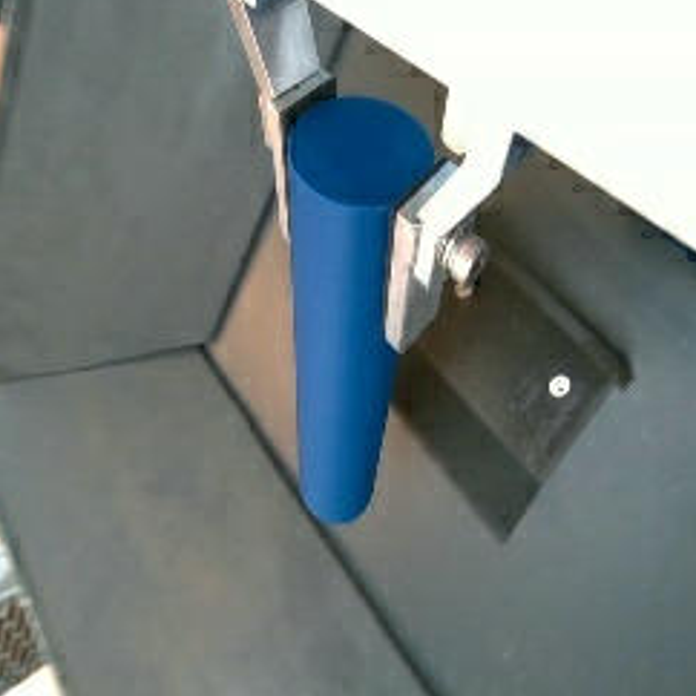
Query: Depth of the point at (602, 507) from the viewer? Report lengths in inches.
Result: 10.9 in.
Query: Depth of the point at (162, 136) from the viewer? Report lengths in inches.
Result: 14.3 in.
Query: Depth of the point at (412, 447) from the viewer? Report lengths in inches.
Result: 13.4 in.
Query: Depth of the point at (127, 570) from the viewer? Report lengths in inches.
Result: 14.2 in.
Query: Depth of the point at (50, 418) from the viewer? Report lengths in inches.
Result: 16.3 in.
Query: Depth of the point at (389, 188) from the viewer? Report lengths in inches.
Result: 4.7 in.
Query: I want to know how far the point at (524, 277) is from the camera. Report lengths in inches.
Result: 9.6 in.
